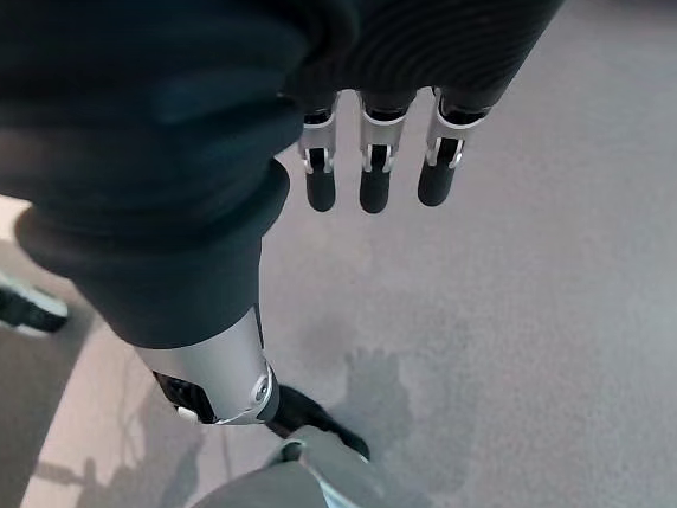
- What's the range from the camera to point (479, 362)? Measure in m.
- Depth: 0.588m.
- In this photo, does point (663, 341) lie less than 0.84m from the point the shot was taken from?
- yep
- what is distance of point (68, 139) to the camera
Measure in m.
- I'd estimate 0.060m.
